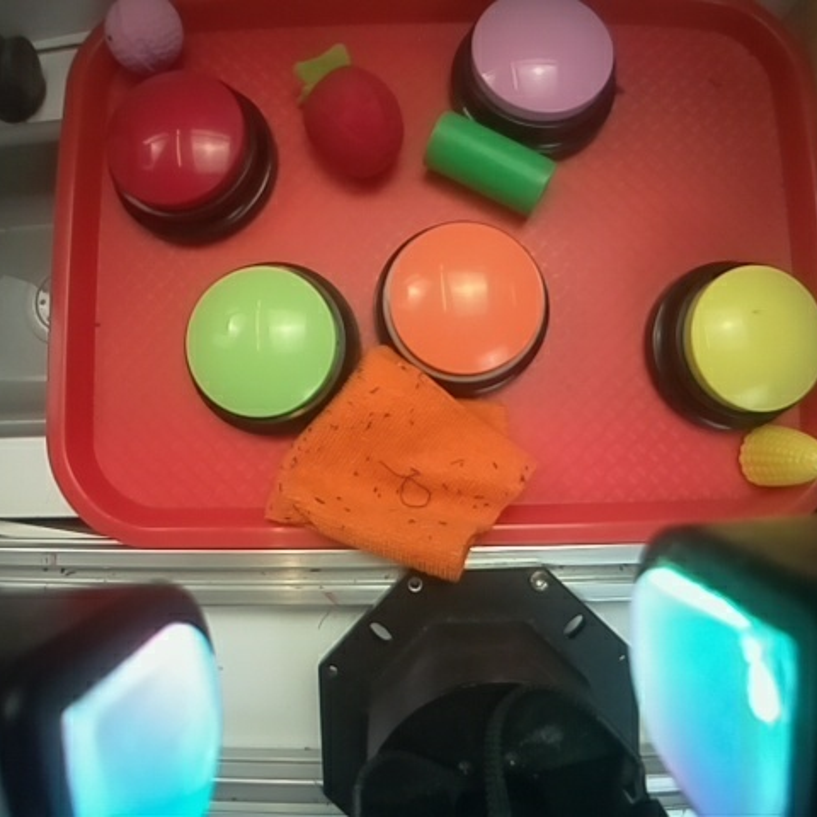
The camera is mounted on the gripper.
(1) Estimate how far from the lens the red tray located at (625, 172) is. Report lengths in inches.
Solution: 11.8 inches
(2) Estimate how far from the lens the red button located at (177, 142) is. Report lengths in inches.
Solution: 10.3 inches
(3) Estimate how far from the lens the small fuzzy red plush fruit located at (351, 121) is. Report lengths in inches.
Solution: 10.4 inches
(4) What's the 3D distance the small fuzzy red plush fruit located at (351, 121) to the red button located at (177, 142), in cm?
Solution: 8.4 centimeters
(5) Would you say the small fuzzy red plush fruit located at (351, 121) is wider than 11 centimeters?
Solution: No
